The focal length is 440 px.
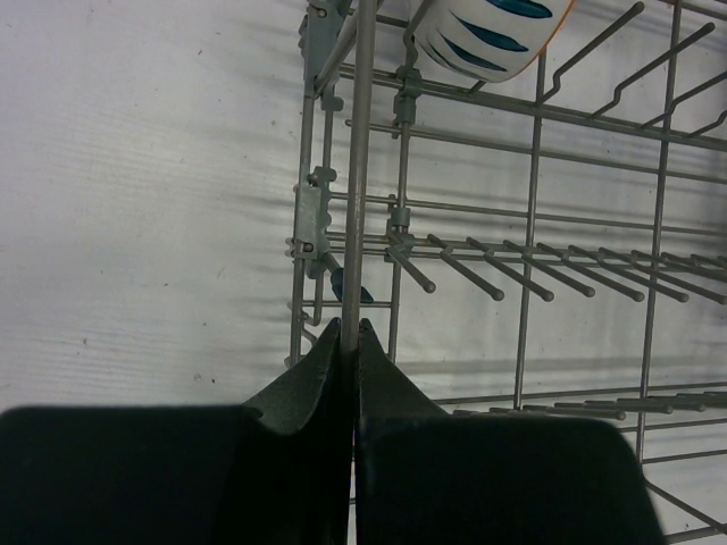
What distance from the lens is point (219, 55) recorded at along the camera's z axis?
0.250 metres

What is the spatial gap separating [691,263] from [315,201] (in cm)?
32.1

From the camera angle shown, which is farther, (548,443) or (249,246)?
(249,246)

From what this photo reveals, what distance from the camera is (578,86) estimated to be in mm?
329

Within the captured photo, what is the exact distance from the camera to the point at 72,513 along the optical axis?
0.029 m

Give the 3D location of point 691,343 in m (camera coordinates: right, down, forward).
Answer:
(0.285, 0.060, 0.389)

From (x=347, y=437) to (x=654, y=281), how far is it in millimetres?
326

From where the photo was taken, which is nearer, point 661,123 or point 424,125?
point 424,125

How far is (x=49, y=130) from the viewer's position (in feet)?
0.746

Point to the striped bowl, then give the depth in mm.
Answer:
(490, 36), 180 mm

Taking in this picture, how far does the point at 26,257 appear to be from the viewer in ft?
0.750

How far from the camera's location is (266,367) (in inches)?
10.70

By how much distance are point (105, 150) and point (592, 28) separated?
1.131ft

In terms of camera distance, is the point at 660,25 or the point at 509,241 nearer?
the point at 509,241

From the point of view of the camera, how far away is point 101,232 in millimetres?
239

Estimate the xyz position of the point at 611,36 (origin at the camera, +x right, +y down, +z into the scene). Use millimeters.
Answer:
(185, -183, 336)

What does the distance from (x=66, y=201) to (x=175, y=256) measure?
61mm

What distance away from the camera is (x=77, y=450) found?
3.1cm
